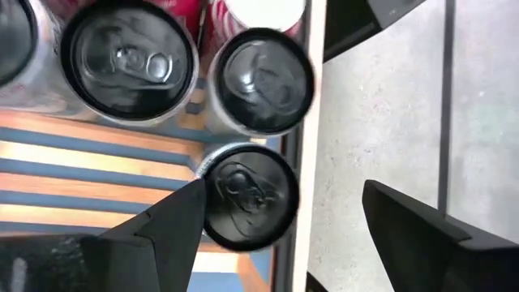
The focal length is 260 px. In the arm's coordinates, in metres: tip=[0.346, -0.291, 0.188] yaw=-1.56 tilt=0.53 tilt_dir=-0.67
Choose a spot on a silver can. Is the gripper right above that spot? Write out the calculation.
Silver can: pixel (35, 89)
Going straight down, the gripper lands at: (273, 188)
Gap right in the image ≈ -0.101 m
Gap up in the image ≈ 0.042 m
Image right, in the arm's axes = (cos(yaw), sin(yaw)) = (cos(-1.56), sin(-1.56)) = (0.011, -1.000)
Image up, in the arm's axes = (-sin(yaw), cos(yaw)) = (1.000, 0.011)
Move = gap right × image right + gap up × image up = -0.101 × (0.011, -1.000) + 0.042 × (1.000, 0.011) = (0.041, 0.101) m
Goal = tip + move = (0.346, -0.291) + (0.041, 0.101) = (0.387, -0.190) m
Distance to move = √(0.041² + 0.101²) = 0.109 m
Lined up (within 0.02 m)? 0.109 ≥ 0.02, so no
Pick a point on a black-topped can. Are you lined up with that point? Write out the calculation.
Black-topped can: pixel (260, 74)
Going straight down, the gripper lands at: (273, 188)
Gap right in the image ≈ -0.004 m
Gap up in the image ≈ 0.055 m
Image right, in the arm's axes = (cos(yaw), sin(yaw)) = (cos(-1.56), sin(-1.56)) = (0.011, -1.000)
Image up, in the arm's axes = (-sin(yaw), cos(yaw)) = (1.000, 0.011)
Move = gap right × image right + gap up × image up = -0.004 × (0.011, -1.000) + 0.055 × (1.000, 0.011) = (0.055, 0.005) m
Goal = tip + move = (0.346, -0.291) + (0.055, 0.005) = (0.401, -0.286) m
Distance to move = √(0.055² + 0.005²) = 0.055 m
Lined up (within 0.02 m)? 0.055 ≥ 0.02, so no
